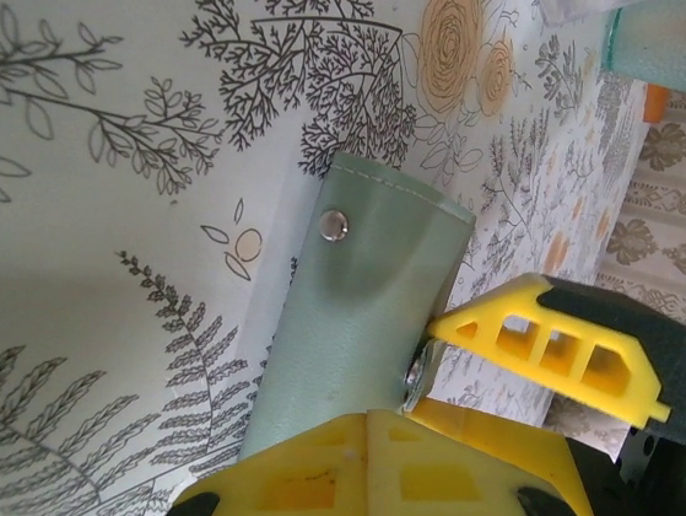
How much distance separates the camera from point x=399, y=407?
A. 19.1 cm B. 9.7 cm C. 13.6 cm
C
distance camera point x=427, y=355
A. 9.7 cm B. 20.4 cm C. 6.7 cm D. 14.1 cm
D
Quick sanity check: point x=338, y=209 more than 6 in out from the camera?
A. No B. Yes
A
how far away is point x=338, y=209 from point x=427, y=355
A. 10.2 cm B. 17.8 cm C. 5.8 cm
C
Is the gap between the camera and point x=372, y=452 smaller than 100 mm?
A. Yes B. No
A
